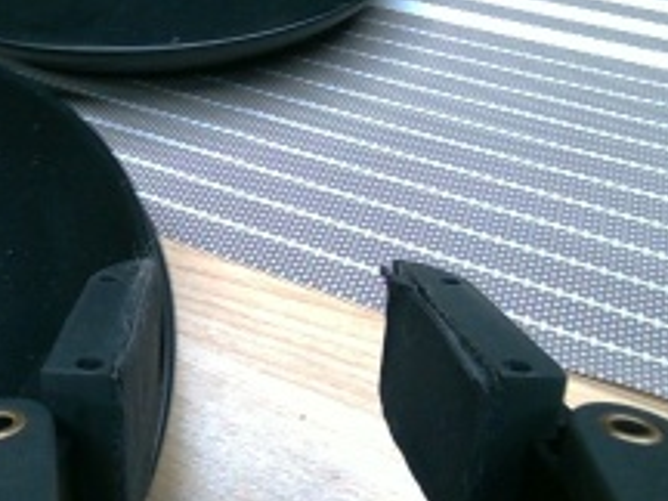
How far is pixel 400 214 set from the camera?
200 millimetres

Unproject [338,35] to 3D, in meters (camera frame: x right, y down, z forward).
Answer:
(0.000, -0.081, 0.265)

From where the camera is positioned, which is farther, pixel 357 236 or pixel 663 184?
pixel 663 184

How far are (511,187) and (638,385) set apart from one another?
0.070 metres

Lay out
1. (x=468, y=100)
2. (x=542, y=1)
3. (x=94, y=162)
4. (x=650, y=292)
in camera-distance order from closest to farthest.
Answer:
1. (x=94, y=162)
2. (x=650, y=292)
3. (x=468, y=100)
4. (x=542, y=1)

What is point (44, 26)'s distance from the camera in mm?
237

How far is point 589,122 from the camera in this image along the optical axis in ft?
0.791

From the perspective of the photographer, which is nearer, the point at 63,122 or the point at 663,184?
the point at 63,122

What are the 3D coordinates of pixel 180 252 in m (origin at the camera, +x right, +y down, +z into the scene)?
(-0.042, 0.000, 0.180)

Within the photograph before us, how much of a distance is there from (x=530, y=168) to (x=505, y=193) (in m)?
0.016

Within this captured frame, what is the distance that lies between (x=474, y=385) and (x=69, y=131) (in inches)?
4.65

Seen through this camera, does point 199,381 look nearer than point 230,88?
Yes

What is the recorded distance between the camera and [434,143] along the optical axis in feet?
0.735

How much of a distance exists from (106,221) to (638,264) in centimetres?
14.2

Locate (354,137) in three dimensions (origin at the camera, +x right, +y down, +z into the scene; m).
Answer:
(0.005, -0.036, 0.223)

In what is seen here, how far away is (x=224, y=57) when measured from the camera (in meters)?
0.213

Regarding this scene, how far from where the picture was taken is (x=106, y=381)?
0.068 m

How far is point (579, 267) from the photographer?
0.635ft

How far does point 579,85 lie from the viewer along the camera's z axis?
25.6 centimetres

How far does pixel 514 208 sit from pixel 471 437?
138mm

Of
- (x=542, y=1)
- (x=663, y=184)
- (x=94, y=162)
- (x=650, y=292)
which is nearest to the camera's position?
(x=94, y=162)

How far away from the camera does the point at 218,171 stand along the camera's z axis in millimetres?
204

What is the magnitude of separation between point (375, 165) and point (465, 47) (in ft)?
0.262
